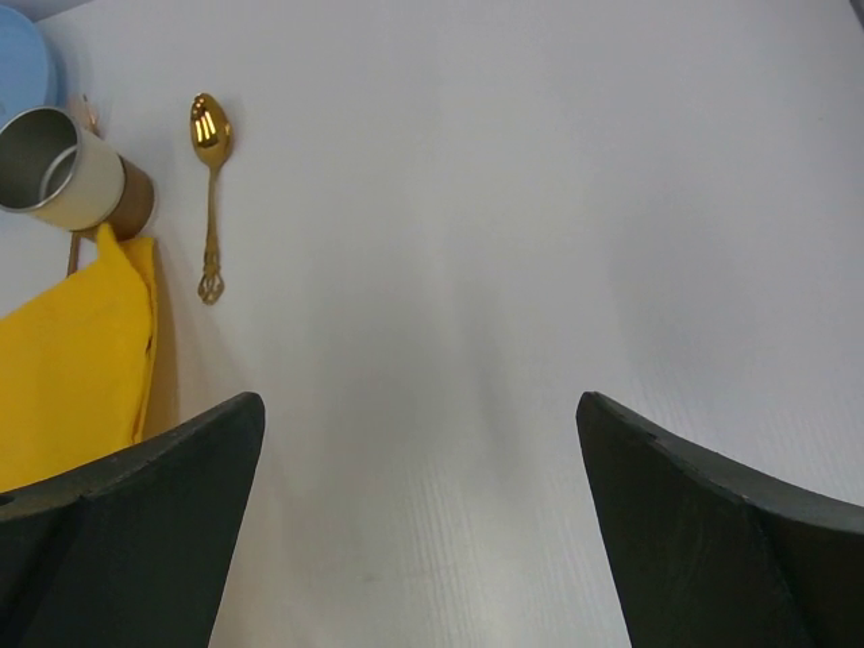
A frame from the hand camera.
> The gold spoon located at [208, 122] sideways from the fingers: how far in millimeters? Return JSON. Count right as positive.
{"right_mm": -165}
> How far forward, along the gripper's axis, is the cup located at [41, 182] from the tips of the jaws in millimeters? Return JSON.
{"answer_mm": 246}
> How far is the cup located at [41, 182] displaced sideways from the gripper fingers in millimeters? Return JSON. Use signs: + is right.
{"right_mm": -280}
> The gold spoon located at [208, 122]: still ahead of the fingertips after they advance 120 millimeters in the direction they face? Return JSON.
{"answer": true}
